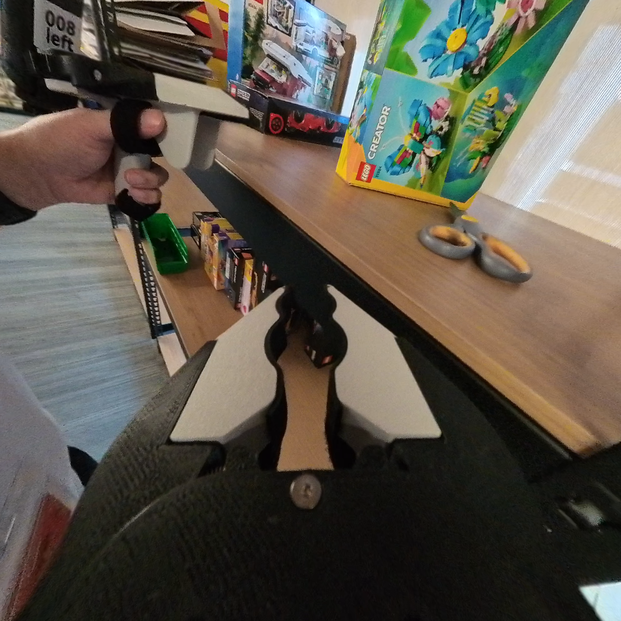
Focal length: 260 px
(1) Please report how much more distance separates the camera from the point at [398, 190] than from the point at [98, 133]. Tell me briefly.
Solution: It's 12.9 centimeters farther away.
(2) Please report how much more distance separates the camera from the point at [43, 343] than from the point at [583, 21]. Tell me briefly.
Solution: It's 86.3 centimeters farther away.
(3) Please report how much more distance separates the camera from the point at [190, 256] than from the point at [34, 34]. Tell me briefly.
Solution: It's 85.6 centimeters farther away.
